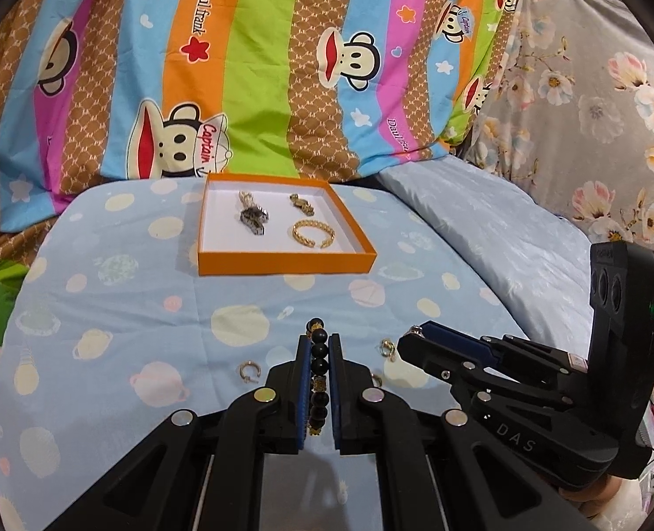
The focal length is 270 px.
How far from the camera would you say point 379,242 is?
1.339ft

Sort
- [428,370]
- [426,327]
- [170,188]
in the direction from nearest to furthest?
[428,370] → [426,327] → [170,188]

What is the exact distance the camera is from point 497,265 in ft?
1.33

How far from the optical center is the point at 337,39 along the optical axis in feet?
1.71

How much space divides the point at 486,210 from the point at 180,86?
75.9 cm

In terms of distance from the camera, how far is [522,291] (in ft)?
1.21

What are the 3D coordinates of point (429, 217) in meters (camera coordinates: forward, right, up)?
(0.505, 0.202, 0.095)

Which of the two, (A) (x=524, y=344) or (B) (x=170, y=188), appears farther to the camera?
(B) (x=170, y=188)

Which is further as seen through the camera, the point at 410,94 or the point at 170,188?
the point at 410,94

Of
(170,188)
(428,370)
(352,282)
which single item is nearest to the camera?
(428,370)

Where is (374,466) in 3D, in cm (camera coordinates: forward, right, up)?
(16.6, 3.8, -15.4)

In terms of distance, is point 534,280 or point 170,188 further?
point 534,280

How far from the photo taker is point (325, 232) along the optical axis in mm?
389

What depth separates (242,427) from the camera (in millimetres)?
57

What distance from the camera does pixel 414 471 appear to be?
43mm

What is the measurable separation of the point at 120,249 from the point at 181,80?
1.179 ft

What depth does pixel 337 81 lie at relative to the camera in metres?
0.57

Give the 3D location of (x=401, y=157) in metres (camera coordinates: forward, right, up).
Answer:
(0.656, 0.196, 0.285)

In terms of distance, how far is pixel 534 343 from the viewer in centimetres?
15.1

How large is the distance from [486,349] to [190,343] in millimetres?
227

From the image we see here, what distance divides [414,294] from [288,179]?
0.27 meters

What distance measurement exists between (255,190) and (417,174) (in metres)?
0.41

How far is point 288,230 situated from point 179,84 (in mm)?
376
